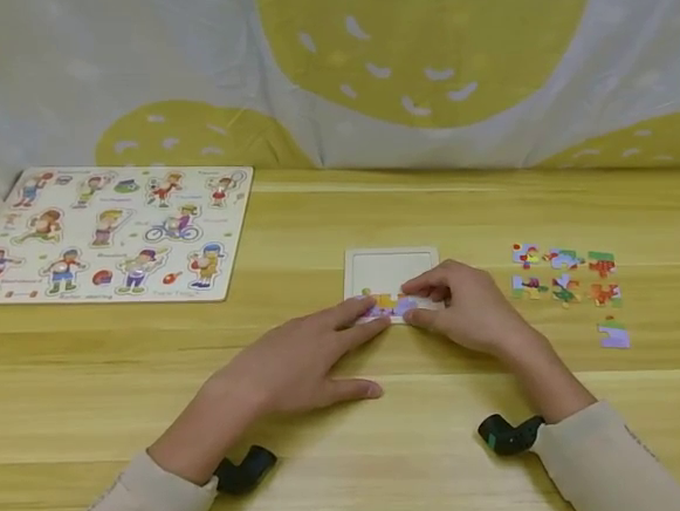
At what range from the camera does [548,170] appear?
71.3cm

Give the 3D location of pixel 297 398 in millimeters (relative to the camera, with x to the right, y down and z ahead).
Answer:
(-34, 131, 484)

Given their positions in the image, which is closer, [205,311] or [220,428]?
[220,428]

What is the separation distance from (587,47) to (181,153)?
0.518 metres

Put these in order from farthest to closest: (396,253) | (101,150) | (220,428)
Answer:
(101,150), (396,253), (220,428)

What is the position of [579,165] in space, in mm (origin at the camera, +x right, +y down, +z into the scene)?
(323, -134, 707)

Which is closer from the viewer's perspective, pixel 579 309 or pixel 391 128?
pixel 579 309

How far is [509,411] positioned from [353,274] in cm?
23.3

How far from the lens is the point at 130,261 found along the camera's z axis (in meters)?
0.671

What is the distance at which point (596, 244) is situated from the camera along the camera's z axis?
63.7cm

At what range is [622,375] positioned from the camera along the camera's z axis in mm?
563

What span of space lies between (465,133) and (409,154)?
0.278 feet

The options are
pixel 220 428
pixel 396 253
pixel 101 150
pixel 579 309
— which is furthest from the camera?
pixel 101 150

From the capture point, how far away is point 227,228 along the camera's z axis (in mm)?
692

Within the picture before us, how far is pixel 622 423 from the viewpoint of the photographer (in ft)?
1.447

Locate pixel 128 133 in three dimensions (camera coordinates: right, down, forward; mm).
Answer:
(-260, -169, 712)

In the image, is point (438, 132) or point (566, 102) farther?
point (438, 132)

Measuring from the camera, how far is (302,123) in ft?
2.262

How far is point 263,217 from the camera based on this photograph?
69.9cm

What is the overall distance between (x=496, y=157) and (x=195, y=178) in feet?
1.297

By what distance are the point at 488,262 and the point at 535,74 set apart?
0.786ft

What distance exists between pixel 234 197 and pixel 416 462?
16.21 inches

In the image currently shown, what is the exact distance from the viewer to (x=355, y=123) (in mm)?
673
